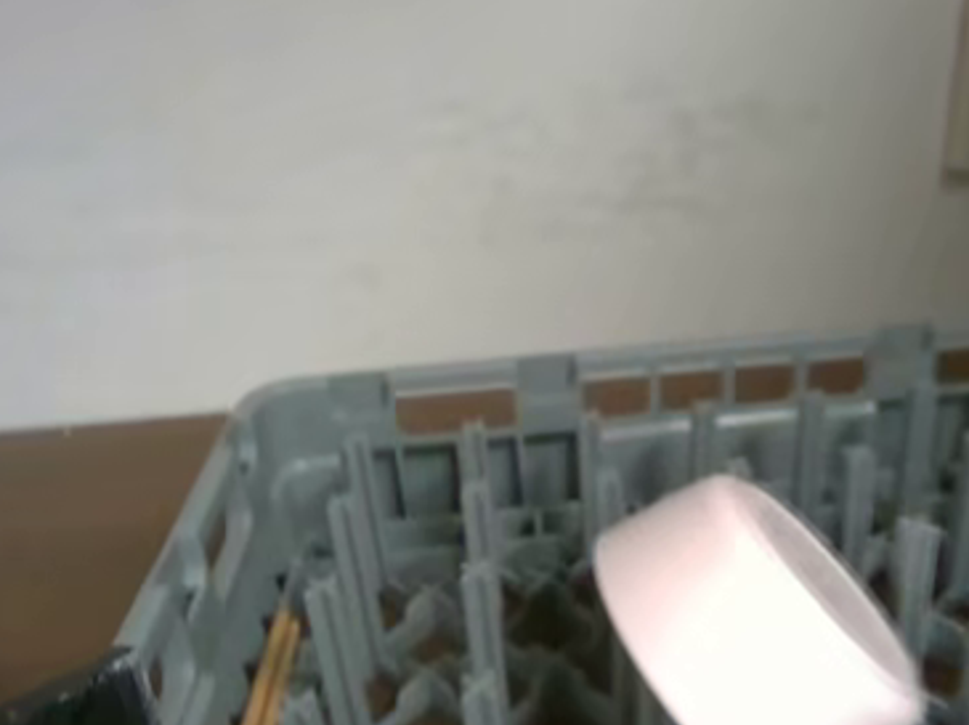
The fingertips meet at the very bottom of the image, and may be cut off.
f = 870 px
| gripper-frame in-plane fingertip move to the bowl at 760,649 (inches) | right: 2 and down: 4 |
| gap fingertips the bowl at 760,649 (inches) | 6 |
